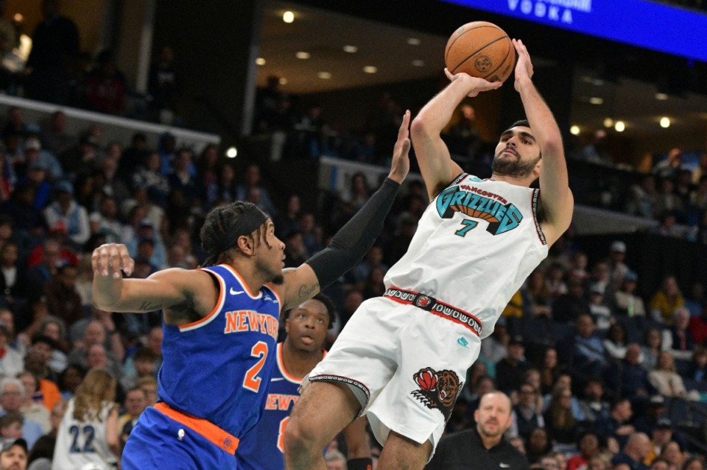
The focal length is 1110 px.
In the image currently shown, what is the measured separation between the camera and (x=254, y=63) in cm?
1920

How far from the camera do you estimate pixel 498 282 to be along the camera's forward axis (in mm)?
5062

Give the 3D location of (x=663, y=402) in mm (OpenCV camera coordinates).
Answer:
(4169, 2255, 14930)

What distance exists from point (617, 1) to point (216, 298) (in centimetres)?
1399

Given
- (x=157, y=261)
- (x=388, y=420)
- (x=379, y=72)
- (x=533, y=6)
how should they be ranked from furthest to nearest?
1. (x=379, y=72)
2. (x=533, y=6)
3. (x=157, y=261)
4. (x=388, y=420)

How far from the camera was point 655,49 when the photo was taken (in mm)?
18188

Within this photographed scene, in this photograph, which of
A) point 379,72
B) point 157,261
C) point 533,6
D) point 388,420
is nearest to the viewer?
point 388,420

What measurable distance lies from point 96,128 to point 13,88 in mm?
1803

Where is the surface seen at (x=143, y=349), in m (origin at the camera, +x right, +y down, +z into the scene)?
(-1.94, 1.06, 10.27)

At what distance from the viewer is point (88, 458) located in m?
8.80

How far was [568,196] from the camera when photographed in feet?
17.1

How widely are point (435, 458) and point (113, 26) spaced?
1283 centimetres

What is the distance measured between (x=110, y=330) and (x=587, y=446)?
546cm

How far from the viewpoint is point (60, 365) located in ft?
33.9

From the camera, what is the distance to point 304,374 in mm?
6473

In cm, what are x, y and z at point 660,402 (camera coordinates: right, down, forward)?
(400, 219, 1448)

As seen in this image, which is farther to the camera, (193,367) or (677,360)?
(677,360)

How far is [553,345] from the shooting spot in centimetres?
1506

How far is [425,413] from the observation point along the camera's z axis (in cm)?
491

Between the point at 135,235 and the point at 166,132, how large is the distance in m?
3.33

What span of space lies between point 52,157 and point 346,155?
591cm

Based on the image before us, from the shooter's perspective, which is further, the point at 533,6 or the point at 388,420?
the point at 533,6

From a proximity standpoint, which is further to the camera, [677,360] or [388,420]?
[677,360]
